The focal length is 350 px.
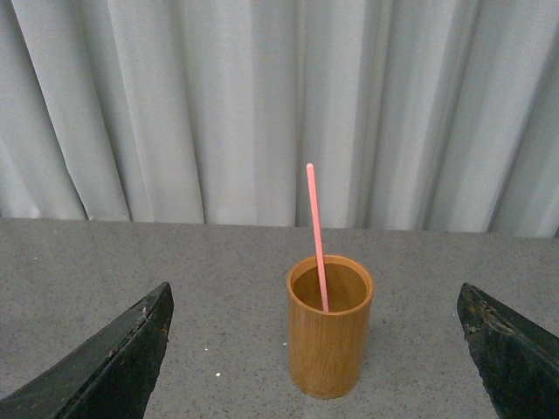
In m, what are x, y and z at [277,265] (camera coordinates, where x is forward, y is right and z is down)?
(0.546, -0.004, 0.081)

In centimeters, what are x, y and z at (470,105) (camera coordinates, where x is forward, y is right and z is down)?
(56.1, 30.9, -17.7)

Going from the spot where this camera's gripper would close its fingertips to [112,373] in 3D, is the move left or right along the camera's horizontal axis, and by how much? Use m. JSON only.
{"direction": "left", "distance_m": 0.043}

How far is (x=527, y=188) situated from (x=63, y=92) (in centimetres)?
78.1

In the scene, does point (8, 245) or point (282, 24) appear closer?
point (282, 24)

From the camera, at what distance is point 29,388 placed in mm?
64

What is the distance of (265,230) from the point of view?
0.633m

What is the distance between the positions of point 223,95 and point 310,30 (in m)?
0.162

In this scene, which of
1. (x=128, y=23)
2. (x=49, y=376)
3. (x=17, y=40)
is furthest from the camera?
(x=17, y=40)

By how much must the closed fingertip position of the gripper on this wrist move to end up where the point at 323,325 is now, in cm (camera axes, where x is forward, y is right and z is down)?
(20.2, 3.0, 7.5)

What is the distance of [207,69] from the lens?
531mm

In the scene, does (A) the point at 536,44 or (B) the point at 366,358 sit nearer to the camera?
(B) the point at 366,358

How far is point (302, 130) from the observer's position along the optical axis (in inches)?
23.19

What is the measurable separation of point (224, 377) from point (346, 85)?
1.400ft

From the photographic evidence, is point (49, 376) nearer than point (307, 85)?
Yes

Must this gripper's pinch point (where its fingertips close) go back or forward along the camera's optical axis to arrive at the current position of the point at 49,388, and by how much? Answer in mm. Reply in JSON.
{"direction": "back", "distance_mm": 37}

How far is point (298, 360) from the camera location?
1.133 ft

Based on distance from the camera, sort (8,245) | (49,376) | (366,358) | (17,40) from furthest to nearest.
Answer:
(8,245)
(17,40)
(366,358)
(49,376)

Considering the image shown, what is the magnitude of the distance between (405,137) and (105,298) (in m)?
0.523

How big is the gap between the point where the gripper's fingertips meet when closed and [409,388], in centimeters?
34.3

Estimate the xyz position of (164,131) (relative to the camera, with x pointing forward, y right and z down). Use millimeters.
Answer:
(551, -183, -131)

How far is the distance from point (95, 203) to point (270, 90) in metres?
0.384

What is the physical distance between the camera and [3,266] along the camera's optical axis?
1.806ft

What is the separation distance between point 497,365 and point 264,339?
1.216ft

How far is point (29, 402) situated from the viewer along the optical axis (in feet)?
0.198

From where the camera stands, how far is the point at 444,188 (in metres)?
0.651

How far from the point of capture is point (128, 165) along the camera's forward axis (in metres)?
0.613
